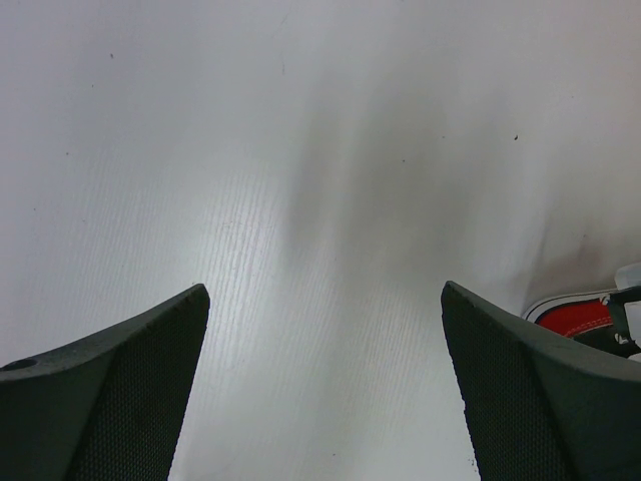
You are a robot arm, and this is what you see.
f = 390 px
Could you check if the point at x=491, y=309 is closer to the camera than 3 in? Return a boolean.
false
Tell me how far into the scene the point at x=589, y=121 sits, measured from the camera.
338 mm
